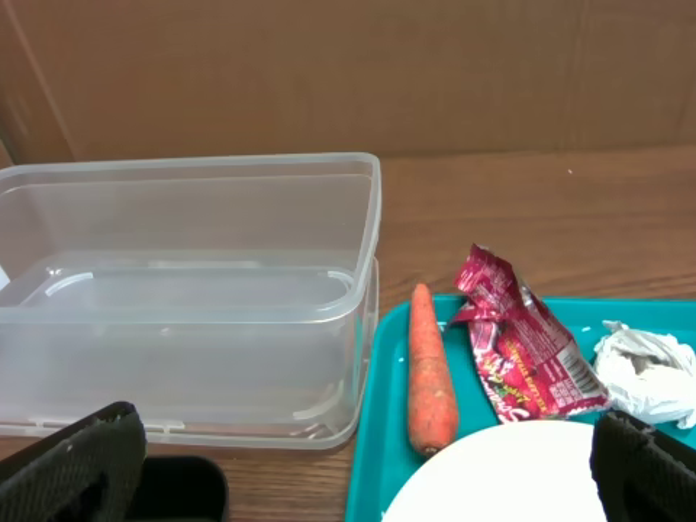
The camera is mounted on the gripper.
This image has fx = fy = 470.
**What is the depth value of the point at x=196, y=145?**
63.9cm.

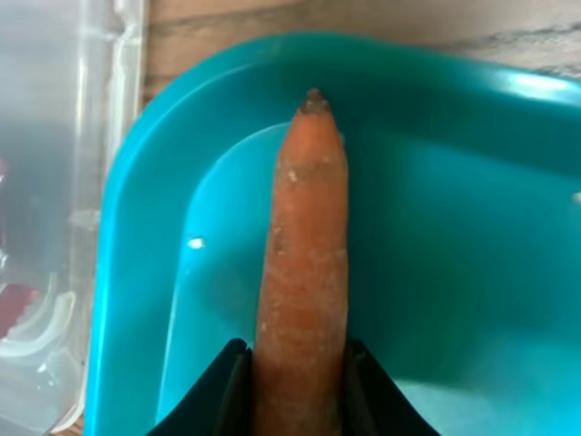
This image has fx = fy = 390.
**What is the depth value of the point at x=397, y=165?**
8.6cm.

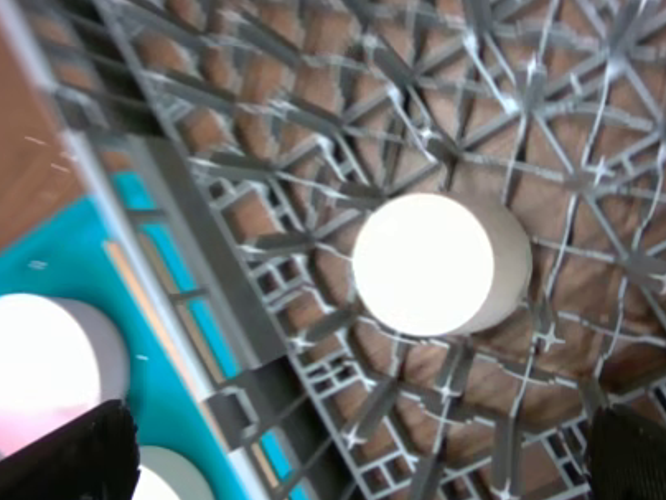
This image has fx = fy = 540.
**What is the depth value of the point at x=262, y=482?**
27.2cm.

